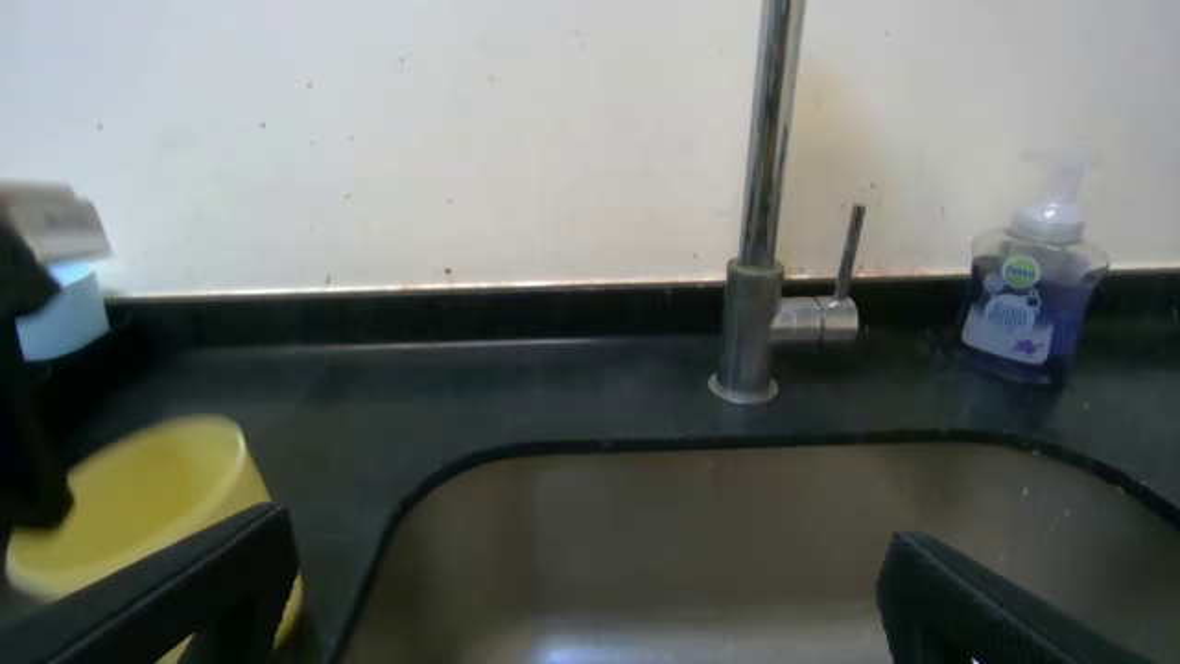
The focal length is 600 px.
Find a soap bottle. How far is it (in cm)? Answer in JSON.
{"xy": [1038, 270], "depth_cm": 35.6}
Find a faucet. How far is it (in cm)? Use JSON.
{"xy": [764, 321], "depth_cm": 35.5}
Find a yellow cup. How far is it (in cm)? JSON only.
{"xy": [170, 480], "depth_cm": 23.6}
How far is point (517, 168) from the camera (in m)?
0.402
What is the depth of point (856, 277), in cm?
42.9
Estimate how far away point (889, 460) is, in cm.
34.5
